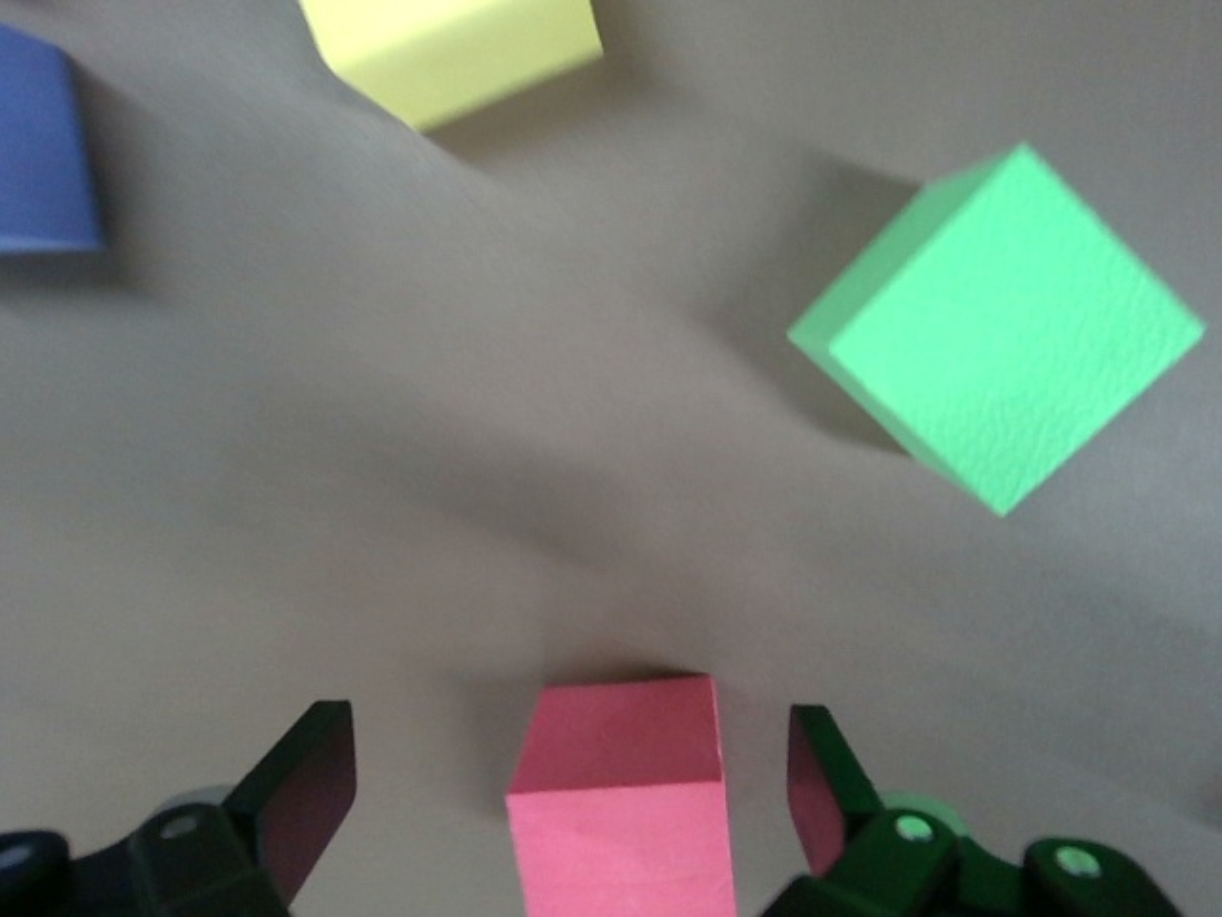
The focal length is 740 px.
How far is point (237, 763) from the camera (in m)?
0.282
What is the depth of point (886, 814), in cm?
11.0
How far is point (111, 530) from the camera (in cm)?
26.4
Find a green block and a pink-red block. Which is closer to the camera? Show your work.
Green block: pixel (995, 325), depth ≈ 16.8 cm
Pink-red block: pixel (617, 793), depth ≈ 20.8 cm
Compare the depths: 16.8 < 20.8
Closer to the camera: green block
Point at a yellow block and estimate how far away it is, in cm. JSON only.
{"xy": [430, 58], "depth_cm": 18.0}
